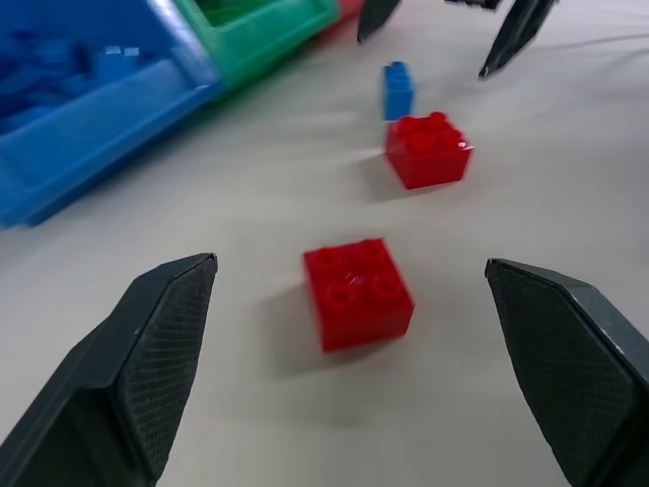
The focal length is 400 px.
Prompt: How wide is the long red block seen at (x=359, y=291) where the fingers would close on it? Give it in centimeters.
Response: 3.0 centimeters.

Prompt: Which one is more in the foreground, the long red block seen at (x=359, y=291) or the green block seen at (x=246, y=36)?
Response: The long red block.

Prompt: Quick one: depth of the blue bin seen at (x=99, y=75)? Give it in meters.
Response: 0.214 meters.

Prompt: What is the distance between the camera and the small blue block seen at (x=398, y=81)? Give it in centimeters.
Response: 23.0 centimeters.

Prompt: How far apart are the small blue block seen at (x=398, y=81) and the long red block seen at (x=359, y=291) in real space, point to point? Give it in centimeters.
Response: 14.7 centimeters.

